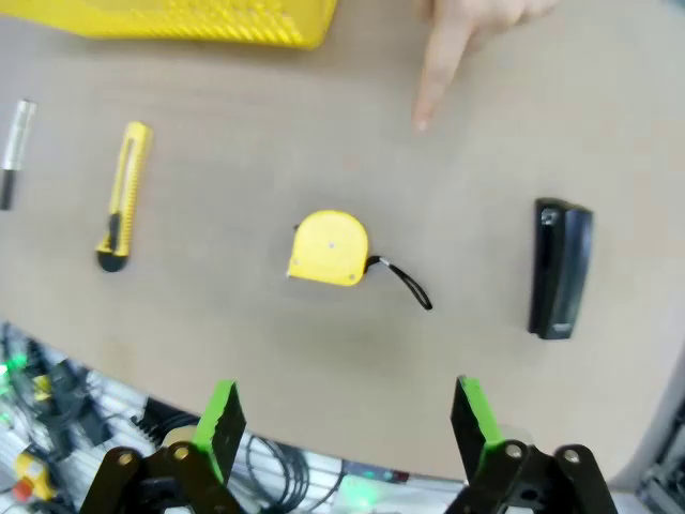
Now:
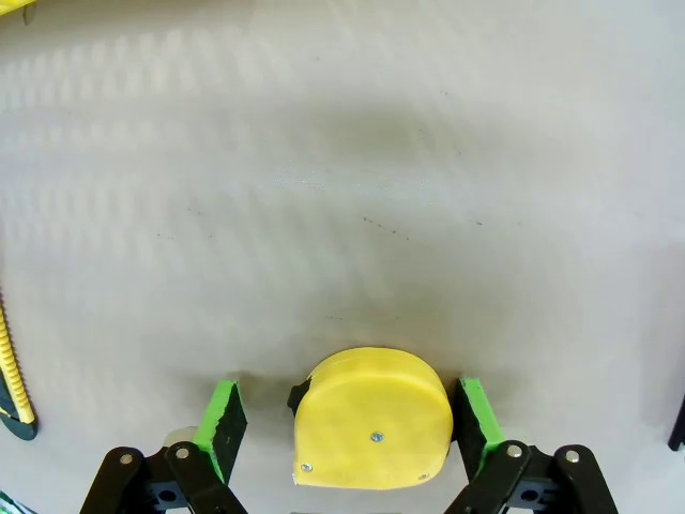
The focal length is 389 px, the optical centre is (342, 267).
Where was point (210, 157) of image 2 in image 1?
[280, 123]
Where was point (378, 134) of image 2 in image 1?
[349, 123]
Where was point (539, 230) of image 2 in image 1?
[415, 169]
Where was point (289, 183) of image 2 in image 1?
[311, 138]
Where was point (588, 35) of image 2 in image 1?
[449, 88]
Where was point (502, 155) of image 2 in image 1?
[399, 136]
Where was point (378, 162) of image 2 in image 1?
[347, 134]
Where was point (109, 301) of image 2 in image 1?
[214, 180]
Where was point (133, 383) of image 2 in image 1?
[211, 226]
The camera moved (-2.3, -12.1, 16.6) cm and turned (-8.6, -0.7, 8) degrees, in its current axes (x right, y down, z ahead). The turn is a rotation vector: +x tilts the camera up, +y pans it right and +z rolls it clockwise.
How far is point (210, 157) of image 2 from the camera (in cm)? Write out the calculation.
In image 1: (280, 123)
Lens distortion: too large to triangulate
Depth by eye ~ 12.6 cm
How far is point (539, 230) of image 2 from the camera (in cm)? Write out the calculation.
In image 1: (415, 169)
Lens distortion: too large to triangulate
Depth by eye ~ 12.8 cm
